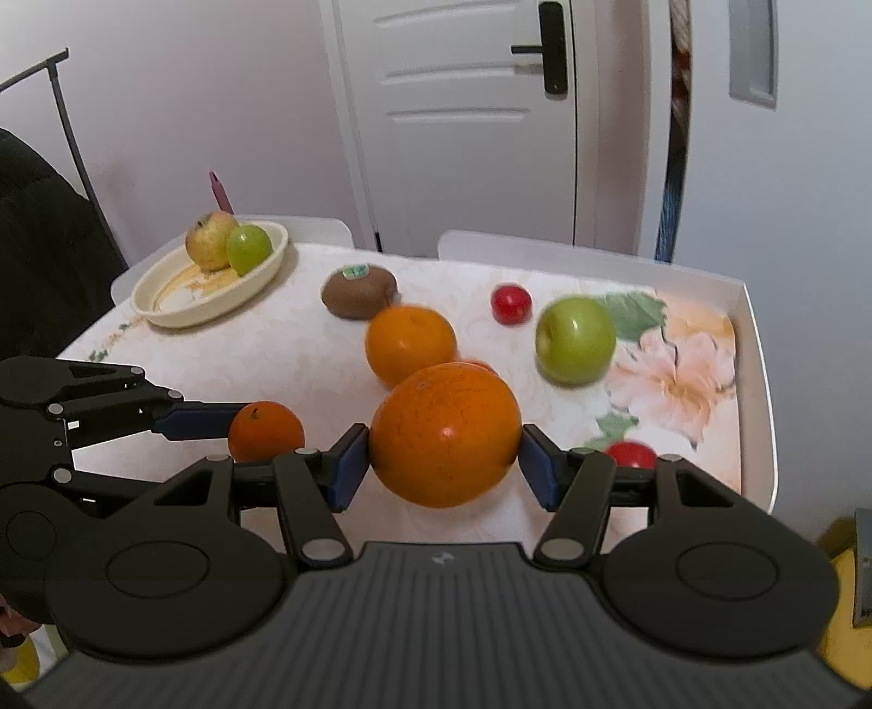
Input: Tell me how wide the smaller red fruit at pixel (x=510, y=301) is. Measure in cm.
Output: 2.8 cm.
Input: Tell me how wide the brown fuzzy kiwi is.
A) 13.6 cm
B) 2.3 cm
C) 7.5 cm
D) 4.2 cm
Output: D
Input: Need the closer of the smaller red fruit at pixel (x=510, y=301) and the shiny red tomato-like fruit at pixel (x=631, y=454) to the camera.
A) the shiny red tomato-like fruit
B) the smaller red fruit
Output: A
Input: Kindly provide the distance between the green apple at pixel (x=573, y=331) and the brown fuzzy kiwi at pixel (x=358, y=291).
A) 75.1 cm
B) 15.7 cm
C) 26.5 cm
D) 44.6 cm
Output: B
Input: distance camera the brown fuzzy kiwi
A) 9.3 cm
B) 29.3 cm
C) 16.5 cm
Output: B
